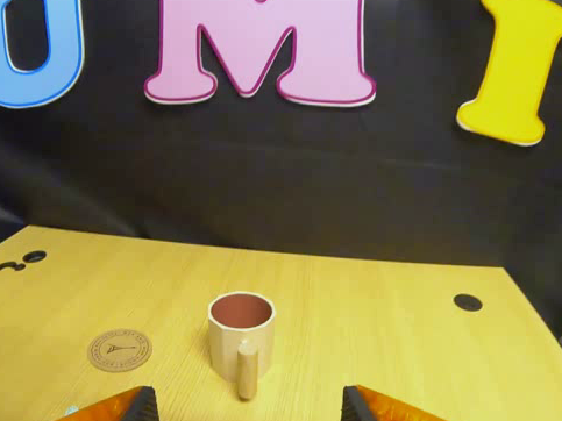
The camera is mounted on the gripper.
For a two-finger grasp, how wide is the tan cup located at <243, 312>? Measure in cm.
7.0cm
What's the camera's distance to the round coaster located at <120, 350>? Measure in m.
0.460m
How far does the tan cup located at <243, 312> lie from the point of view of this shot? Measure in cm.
44.7cm
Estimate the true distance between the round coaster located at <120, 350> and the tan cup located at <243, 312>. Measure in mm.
182mm
